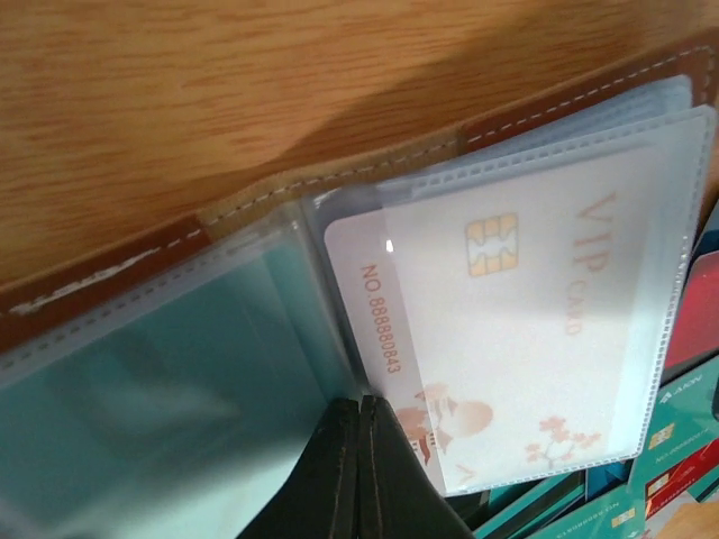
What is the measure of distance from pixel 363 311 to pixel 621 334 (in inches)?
2.27

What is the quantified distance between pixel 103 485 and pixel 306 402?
41 millimetres

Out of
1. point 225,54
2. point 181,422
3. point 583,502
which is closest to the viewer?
point 225,54

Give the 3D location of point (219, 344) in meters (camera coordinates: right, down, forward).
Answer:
(-0.024, 0.014, 0.077)

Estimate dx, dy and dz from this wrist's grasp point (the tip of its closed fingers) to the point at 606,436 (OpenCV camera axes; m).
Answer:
(0.064, 0.010, 0.017)

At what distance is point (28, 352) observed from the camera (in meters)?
0.068

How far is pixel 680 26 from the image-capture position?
0.285 feet

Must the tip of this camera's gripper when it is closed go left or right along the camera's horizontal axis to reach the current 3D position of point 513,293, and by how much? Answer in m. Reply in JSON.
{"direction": "right", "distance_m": 0.029}

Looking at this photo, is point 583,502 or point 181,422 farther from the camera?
point 583,502

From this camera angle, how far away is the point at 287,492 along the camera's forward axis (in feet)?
0.188

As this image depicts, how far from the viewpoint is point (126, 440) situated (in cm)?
7.9

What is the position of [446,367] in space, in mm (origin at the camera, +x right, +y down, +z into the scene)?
(19, 21, 90)

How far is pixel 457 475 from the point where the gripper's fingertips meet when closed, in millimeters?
35

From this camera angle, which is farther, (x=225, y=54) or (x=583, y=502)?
(x=583, y=502)

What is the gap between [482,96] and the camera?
7.8 cm

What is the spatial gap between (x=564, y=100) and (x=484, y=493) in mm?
123

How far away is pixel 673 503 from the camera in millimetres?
203

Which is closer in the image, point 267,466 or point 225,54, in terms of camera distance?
point 225,54

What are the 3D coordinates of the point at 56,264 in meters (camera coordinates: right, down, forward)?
(-0.045, 0.000, 0.066)

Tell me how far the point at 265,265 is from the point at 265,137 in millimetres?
21

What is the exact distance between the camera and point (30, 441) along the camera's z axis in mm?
73

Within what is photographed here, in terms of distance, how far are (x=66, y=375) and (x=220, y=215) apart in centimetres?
3.7

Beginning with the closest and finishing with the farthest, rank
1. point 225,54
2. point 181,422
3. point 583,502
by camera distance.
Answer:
point 225,54 → point 181,422 → point 583,502

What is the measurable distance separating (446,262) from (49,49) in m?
0.064

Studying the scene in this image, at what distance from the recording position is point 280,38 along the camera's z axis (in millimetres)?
63

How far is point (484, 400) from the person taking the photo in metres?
0.097

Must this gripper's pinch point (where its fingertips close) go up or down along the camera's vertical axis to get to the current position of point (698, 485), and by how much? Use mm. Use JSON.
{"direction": "down", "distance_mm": 69}
